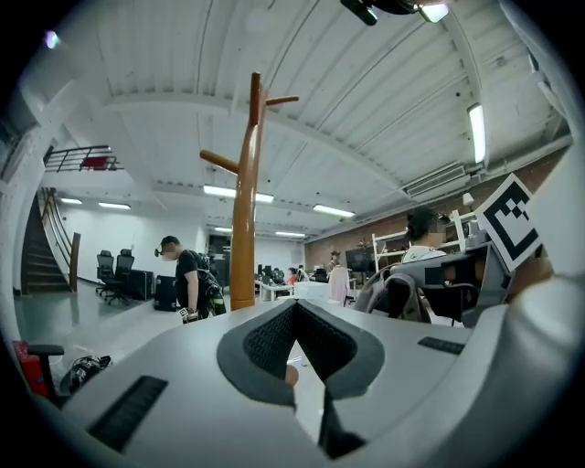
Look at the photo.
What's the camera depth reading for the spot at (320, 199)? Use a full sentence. The distance from the camera to the spot at (320, 199) is 3.36m.
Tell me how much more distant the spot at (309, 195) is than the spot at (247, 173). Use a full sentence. The depth of the spot at (309, 195) exceeds that of the spot at (247, 173) by 2.95m.
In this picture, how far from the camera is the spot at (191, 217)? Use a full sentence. The distance between the lens and the spot at (191, 217) is 3.32m.
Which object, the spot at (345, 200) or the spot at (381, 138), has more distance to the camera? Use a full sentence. Of the spot at (345, 200) and the spot at (381, 138), the more remote from the camera is the spot at (345, 200).
